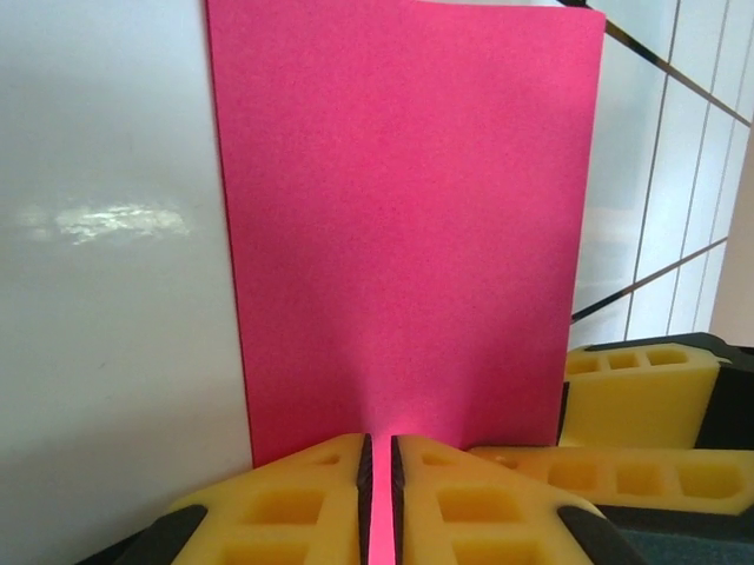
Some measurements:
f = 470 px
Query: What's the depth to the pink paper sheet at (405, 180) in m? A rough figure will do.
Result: Approximately 0.09 meters.
